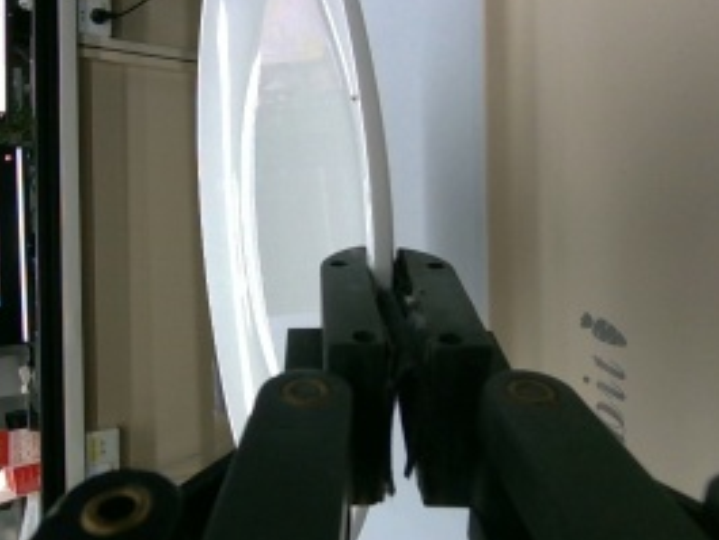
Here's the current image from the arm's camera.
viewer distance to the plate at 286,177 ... 0.193 m
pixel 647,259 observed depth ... 0.212 m
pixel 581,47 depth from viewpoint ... 0.231 m
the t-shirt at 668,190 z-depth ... Not in this picture
